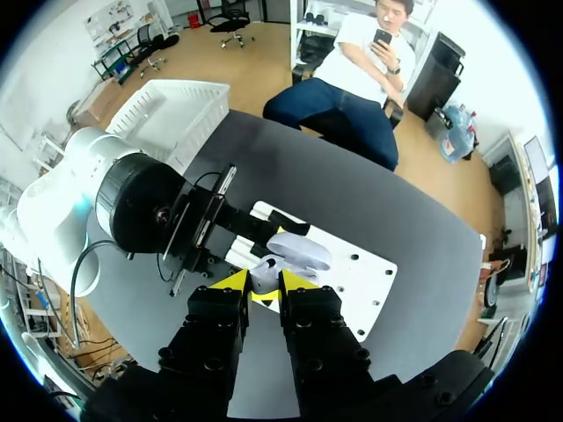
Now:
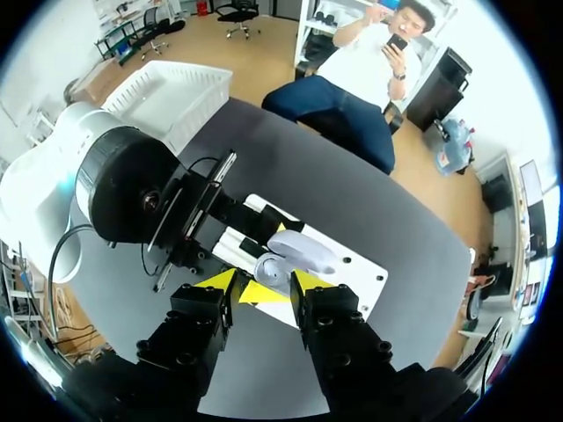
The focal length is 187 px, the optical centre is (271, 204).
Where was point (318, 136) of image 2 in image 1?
[319, 140]
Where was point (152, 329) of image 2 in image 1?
[172, 335]
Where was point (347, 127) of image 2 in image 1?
[348, 127]
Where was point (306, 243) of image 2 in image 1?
[302, 243]
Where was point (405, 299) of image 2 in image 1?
[417, 291]
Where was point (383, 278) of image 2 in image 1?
[392, 272]
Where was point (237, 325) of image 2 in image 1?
[251, 326]
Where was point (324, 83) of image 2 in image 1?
[322, 85]
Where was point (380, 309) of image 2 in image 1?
[392, 303]
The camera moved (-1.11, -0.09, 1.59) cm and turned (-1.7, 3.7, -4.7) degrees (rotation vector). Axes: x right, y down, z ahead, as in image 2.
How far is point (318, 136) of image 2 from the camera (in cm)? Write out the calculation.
Same point in image 1: (319, 140)
Lens distortion: too large to triangulate
Estimated depth ≈ 37.2 cm
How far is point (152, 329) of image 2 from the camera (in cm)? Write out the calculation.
Same point in image 1: (172, 335)
Lens distortion: too large to triangulate
Estimated depth ≈ 23.8 cm
